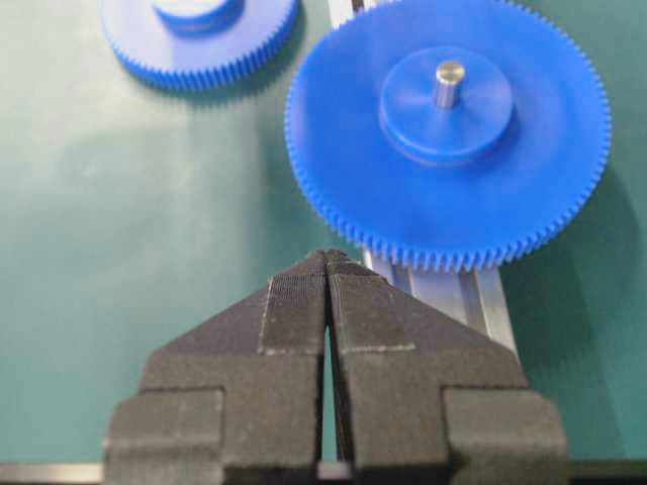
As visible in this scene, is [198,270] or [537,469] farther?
[198,270]

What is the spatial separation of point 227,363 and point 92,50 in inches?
14.21

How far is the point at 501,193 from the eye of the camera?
28.6 centimetres

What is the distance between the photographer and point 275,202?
347 millimetres

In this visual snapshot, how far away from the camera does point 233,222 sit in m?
0.344

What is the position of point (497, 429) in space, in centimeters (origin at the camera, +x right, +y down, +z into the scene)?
(2.1, 2.1, 7.7)

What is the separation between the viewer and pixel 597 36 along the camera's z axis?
37.5 centimetres

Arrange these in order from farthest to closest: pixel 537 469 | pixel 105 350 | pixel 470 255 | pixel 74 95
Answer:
pixel 74 95, pixel 105 350, pixel 470 255, pixel 537 469

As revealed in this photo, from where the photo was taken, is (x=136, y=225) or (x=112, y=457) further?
(x=136, y=225)

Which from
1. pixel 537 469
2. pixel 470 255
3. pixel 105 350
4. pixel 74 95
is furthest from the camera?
pixel 74 95

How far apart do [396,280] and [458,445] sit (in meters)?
0.228

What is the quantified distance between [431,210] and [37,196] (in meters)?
0.217

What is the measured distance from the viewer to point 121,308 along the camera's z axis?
33.0 centimetres

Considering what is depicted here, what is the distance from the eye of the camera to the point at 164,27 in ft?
1.255

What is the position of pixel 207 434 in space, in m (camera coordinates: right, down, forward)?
(-0.013, 0.022, 0.078)

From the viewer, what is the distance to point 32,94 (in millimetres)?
389

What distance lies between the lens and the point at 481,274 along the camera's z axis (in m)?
0.295

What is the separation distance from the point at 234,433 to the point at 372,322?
0.114 feet

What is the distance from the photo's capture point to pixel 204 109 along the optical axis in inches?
14.78

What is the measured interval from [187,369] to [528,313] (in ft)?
0.830

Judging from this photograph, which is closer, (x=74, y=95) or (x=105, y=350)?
(x=105, y=350)

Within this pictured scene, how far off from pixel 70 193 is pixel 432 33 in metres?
0.209

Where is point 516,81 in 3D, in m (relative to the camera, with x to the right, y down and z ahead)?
(0.091, -0.079, 0.306)
